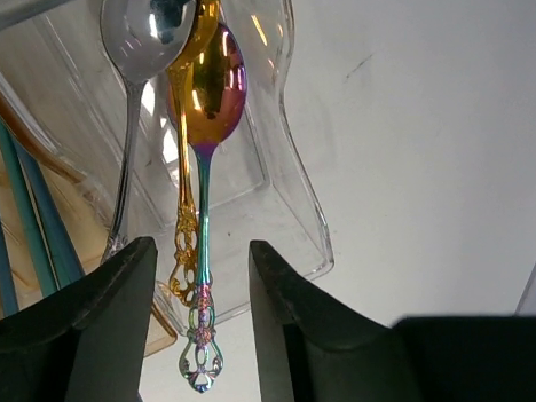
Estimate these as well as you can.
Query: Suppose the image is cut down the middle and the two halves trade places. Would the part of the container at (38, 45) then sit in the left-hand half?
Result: No
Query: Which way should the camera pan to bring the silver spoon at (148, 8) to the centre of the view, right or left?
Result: Left
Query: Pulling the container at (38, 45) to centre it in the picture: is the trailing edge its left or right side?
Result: Left
